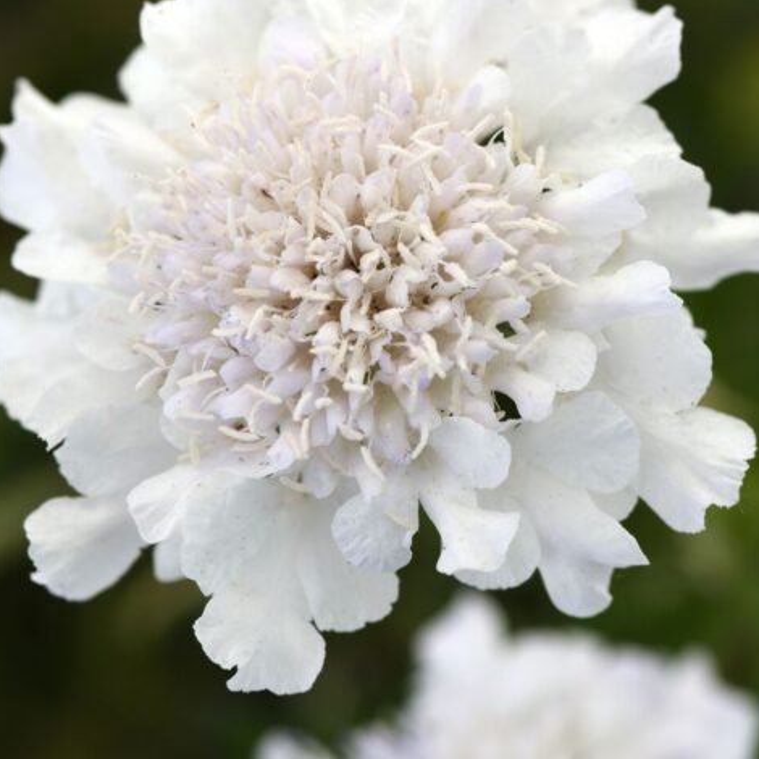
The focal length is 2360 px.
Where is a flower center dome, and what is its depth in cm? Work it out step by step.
Position in the image: (338, 265)
Opposite edges: (167, 410), (509, 123)
Apparent size = √((509 - 167)² + (410 - 123)²) = 446 px
Actual size ≈ 2.7 cm
Depth = focal length · actual size / apparent size = 2360 · 2.7 / 446 = 14.3 cm
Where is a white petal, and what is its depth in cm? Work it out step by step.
Position in the image: (590, 70)
Opposite edges: (514, 104), (680, 29)
Apparent size = √((680 - 514)² + (104 - 29)²) = 182 px
Actual size ≈ 1.1 cm
Depth = focal length · actual size / apparent size = 2360 · 1.1 / 182 = 14.3 cm
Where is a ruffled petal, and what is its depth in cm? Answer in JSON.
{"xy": [729, 249], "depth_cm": 14.8}
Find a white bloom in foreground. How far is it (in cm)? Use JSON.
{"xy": [364, 294], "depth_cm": 14.0}
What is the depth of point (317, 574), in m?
0.141
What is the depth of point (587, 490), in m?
0.139
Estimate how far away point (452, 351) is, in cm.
13.7
